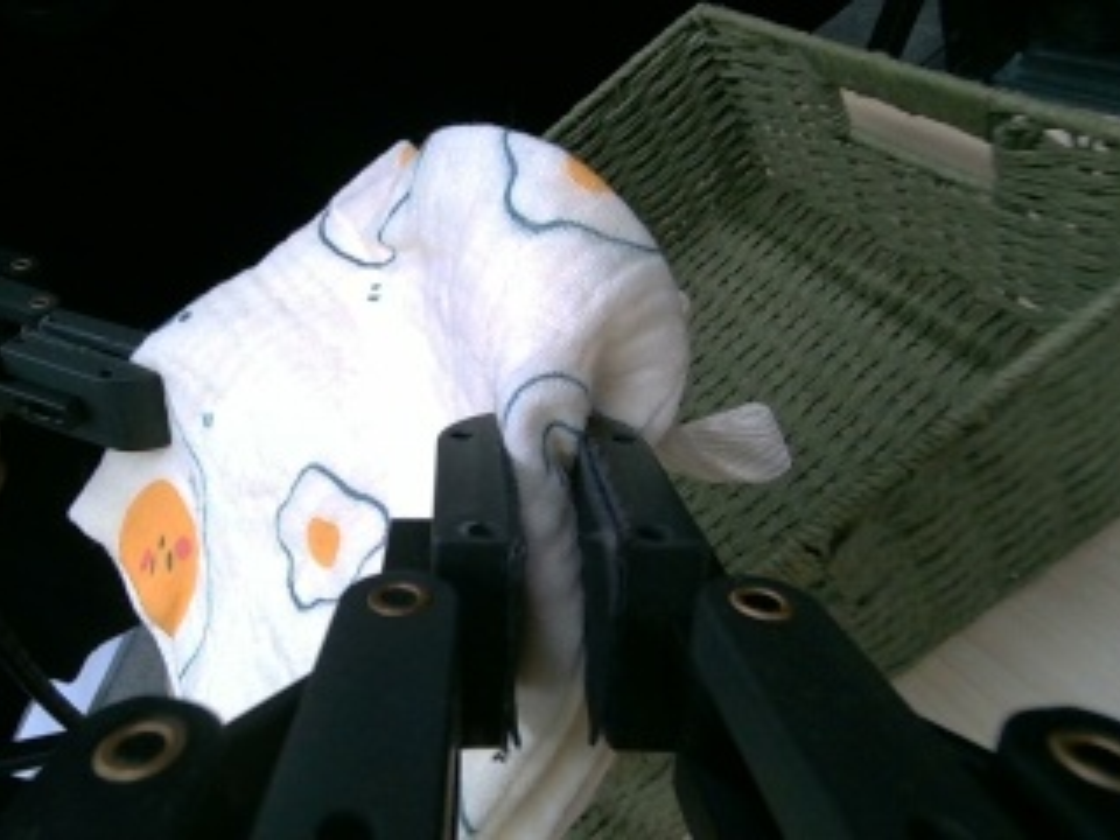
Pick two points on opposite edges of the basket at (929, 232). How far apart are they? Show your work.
Real span ≈ 19.8 cm
Opposite edges: (689, 414), (1110, 119)
Apparent span = √((1110 − 689)² + (414 − 119)²) = 514 px
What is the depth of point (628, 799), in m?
0.257
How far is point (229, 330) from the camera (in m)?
0.184
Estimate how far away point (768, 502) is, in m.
0.341
